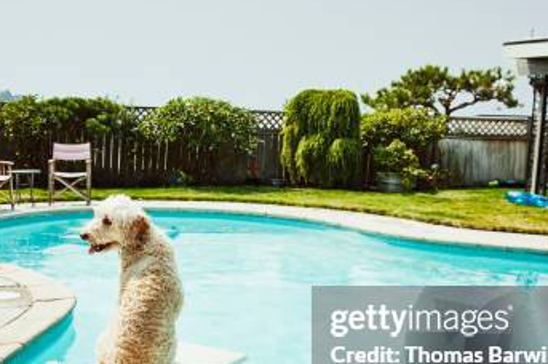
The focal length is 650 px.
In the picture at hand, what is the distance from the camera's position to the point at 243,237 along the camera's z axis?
388 inches

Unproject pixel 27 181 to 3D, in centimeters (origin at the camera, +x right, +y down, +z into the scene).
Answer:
(-486, -2, 1252)

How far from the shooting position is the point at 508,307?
6.96 metres

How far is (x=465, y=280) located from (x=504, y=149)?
31.1 ft

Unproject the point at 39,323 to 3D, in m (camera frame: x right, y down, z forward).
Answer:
(-1.57, 0.94, 4.19)

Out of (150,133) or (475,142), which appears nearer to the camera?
(150,133)

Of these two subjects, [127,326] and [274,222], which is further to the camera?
[274,222]

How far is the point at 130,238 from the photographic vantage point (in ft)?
8.34

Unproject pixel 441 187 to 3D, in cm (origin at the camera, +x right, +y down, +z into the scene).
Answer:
(382, 15, 1525)

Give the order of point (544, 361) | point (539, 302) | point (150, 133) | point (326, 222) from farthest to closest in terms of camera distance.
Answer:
1. point (150, 133)
2. point (326, 222)
3. point (539, 302)
4. point (544, 361)

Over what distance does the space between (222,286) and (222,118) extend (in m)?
6.78

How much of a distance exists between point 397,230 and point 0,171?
741 cm

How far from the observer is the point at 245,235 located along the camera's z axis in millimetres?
9947

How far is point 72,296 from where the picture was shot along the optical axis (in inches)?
195

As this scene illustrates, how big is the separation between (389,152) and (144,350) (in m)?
12.3

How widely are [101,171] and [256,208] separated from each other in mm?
4425

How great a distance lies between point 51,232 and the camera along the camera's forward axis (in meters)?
9.13

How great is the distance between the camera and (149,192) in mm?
12179

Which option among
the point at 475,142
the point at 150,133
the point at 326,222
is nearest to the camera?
the point at 326,222

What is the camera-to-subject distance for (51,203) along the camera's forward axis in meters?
10.2

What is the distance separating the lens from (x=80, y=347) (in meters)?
4.73

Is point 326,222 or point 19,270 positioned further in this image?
point 326,222

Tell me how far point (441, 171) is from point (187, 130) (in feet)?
19.8
